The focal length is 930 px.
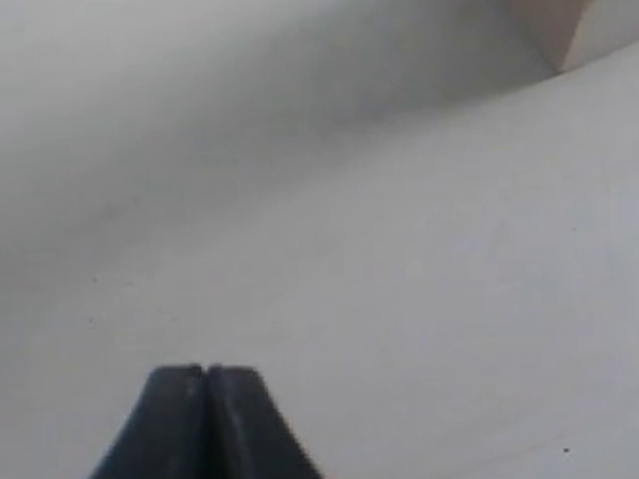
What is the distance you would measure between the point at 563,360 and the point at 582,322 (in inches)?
0.61

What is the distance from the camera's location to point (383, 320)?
336mm

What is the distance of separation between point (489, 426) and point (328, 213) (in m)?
0.09

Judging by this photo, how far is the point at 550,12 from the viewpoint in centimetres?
36.4

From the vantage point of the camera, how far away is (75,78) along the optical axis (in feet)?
1.25

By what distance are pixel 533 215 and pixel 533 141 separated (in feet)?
0.10

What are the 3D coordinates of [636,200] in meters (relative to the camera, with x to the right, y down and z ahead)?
(0.113, -0.015, 0.356)

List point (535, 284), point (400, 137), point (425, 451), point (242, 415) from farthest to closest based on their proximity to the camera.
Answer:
point (400, 137), point (535, 284), point (425, 451), point (242, 415)

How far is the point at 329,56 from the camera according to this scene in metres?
0.39

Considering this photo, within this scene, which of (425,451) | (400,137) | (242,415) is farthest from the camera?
(400,137)

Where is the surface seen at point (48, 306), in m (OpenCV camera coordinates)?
(-0.100, 0.025, 0.338)

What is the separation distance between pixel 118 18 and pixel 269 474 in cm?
33.7

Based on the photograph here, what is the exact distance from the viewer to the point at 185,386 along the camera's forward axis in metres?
0.11

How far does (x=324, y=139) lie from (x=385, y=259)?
5.6 cm

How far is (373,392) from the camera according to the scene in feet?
1.07

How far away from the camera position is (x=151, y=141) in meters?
0.37

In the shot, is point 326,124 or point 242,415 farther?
point 326,124

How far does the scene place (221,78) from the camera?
1.250 feet

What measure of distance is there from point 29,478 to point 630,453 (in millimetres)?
195

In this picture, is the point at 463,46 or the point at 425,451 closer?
the point at 425,451

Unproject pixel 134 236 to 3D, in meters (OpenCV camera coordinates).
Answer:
(-0.070, -0.001, 0.350)

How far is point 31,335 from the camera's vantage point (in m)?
0.33

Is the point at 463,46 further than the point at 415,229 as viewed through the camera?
Yes
